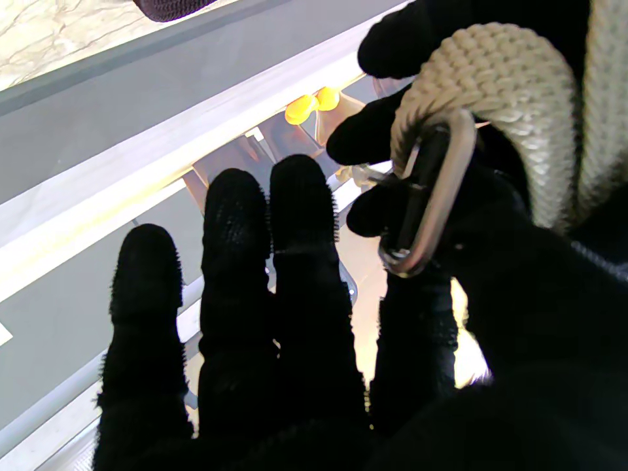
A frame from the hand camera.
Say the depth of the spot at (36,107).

32.4 centimetres

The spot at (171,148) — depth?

37.8 centimetres

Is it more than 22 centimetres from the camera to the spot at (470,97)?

nope

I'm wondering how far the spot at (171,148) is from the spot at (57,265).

15.7 centimetres

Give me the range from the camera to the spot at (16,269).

30.2 centimetres

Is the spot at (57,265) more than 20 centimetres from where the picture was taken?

yep

